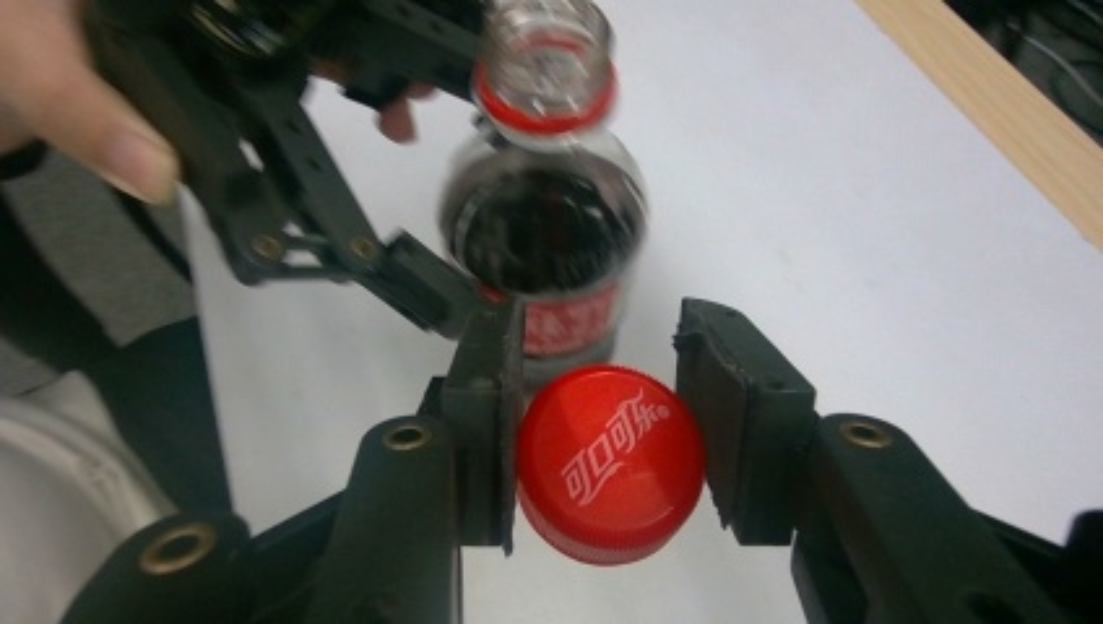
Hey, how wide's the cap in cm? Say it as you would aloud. three centimetres
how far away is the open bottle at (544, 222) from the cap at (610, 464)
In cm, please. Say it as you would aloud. eight centimetres
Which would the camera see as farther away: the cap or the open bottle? the open bottle
